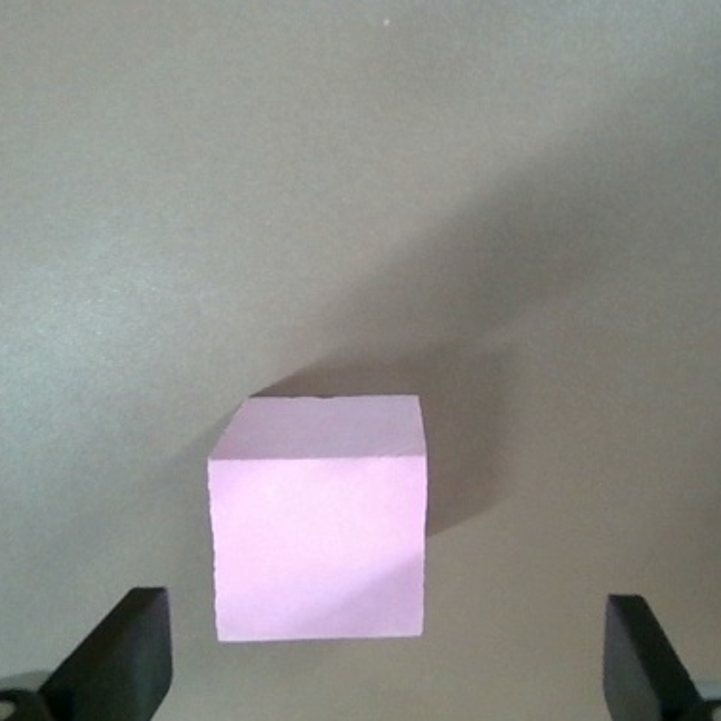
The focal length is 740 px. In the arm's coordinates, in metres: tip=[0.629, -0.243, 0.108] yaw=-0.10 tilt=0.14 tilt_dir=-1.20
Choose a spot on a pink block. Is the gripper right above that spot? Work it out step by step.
Pink block: at (319, 517)
Going straight down, the gripper lands at: (388, 525)
Gap right in the picture ≈ -0.020 m
Gap up in the picture ≈ 0.003 m
Picture right, in the arm's axes = (cos(yaw), sin(yaw)) = (cos(-0.10), sin(-0.10)) = (0.995, -0.100)
Picture up, in the arm's axes = (-sin(yaw), cos(yaw)) = (0.100, 0.995)
Move = gap right × picture right + gap up × picture up = -0.020 × (0.995, -0.100) + 0.003 × (0.100, 0.995) = (-0.020, 0.005) m
Goal = tip + move = (0.629, -0.243) + (-0.020, 0.005) = (0.609, -0.238) m
Distance to move = √((-0.020)² + 0.005²) = 0.021 m
Lined up (within 0.02 m)? 0.021 ≥ 0.02, so no
